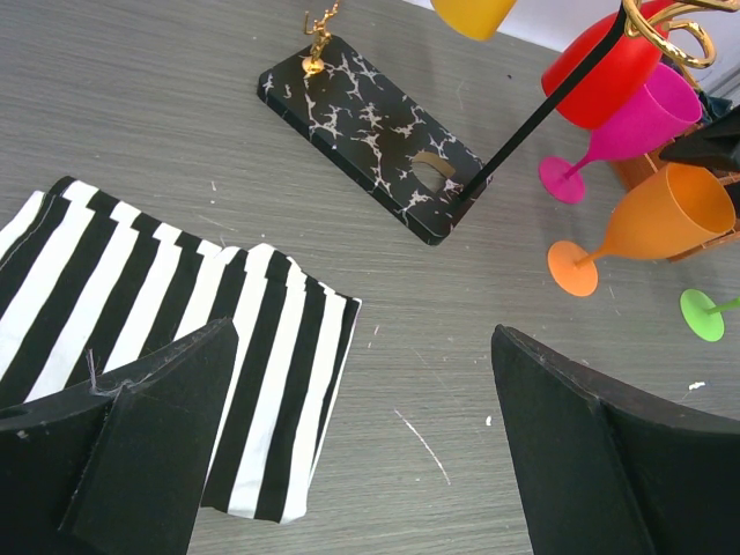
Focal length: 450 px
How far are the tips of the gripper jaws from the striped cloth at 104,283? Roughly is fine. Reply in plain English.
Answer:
About 0.29m.
